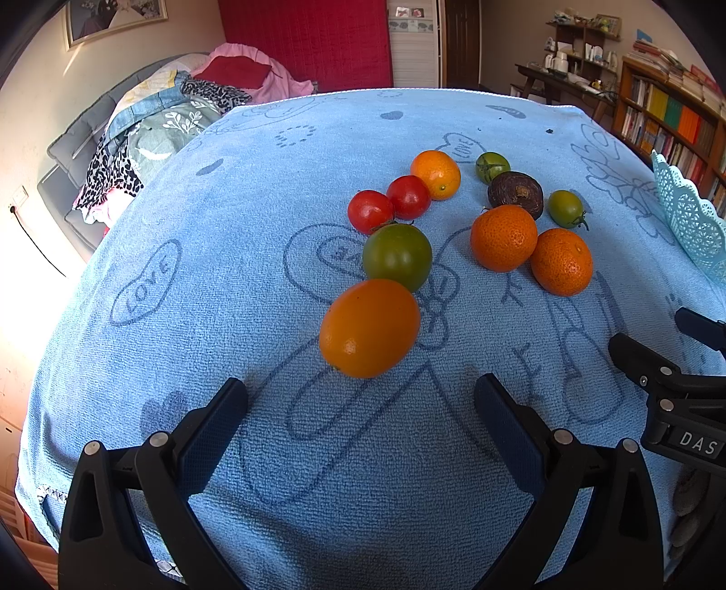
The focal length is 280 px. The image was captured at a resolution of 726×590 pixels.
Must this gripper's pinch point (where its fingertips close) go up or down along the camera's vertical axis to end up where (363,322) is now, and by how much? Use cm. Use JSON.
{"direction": "up", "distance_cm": 2.7}

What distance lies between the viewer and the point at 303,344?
125 millimetres

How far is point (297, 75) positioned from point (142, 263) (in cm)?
313.3

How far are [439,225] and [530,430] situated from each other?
0.135 metres

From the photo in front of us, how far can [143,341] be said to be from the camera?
0.128m

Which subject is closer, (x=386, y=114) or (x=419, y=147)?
(x=419, y=147)

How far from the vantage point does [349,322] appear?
0.324ft

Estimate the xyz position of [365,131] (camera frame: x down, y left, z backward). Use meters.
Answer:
(-0.187, -0.006, -0.272)

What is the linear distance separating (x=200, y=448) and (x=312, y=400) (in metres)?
0.052

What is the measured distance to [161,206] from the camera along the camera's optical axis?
22.3 cm

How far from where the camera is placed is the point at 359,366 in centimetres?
9.8

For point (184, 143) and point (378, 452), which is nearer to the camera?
point (378, 452)

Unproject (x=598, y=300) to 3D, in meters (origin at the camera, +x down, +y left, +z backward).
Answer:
(0.000, -0.147, -0.126)

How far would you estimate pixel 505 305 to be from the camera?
0.432 feet

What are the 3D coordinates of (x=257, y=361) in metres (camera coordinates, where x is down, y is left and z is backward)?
(0.028, 0.047, -0.120)

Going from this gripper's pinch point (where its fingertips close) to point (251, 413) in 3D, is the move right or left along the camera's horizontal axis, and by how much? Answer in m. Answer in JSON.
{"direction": "left", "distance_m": 0.046}

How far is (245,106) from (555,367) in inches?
25.36

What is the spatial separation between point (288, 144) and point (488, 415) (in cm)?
30.7

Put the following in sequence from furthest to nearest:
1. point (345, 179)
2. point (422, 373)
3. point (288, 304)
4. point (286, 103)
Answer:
1. point (286, 103)
2. point (345, 179)
3. point (288, 304)
4. point (422, 373)

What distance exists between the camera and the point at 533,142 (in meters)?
0.255

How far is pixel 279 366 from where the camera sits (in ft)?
0.388

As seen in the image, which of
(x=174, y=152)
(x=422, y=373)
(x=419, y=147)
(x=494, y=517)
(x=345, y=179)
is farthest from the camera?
(x=174, y=152)

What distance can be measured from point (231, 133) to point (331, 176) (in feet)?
0.816

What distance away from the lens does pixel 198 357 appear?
0.398 feet

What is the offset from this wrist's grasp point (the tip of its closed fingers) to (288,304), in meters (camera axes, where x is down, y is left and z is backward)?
(-0.032, 0.036, -0.008)

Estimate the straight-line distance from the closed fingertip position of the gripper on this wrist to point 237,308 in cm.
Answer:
7.2

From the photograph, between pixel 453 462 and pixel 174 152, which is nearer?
pixel 453 462
